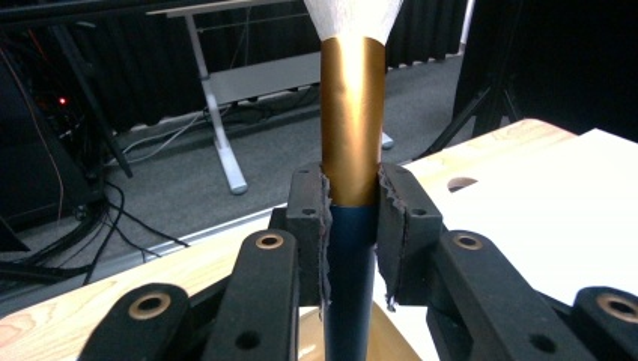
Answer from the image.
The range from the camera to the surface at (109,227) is 1.30 metres.
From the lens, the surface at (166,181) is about 1.54 metres away.
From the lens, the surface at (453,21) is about 2.38 metres away.
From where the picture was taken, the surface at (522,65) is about 1.21 metres away.
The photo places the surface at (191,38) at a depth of 1.31 metres.
